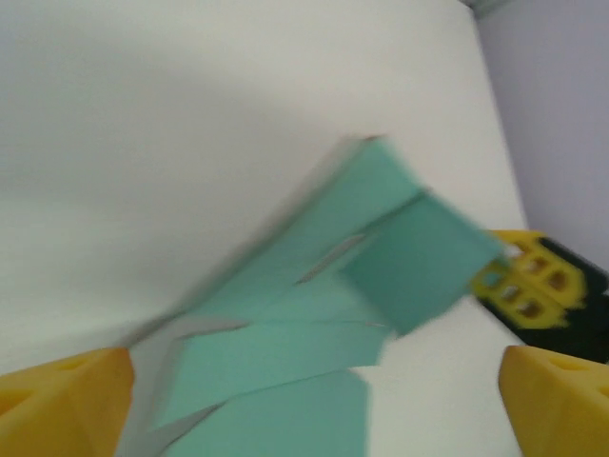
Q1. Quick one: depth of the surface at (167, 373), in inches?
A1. 9.0 inches.

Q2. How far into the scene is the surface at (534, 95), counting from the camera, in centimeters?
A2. 66.0 centimeters.

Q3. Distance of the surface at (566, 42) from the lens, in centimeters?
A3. 62.2 centimeters.

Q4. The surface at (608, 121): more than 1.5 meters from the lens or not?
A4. No.

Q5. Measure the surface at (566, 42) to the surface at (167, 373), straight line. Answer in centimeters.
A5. 77.3 centimeters.

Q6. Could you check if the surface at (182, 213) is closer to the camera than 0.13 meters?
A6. No.

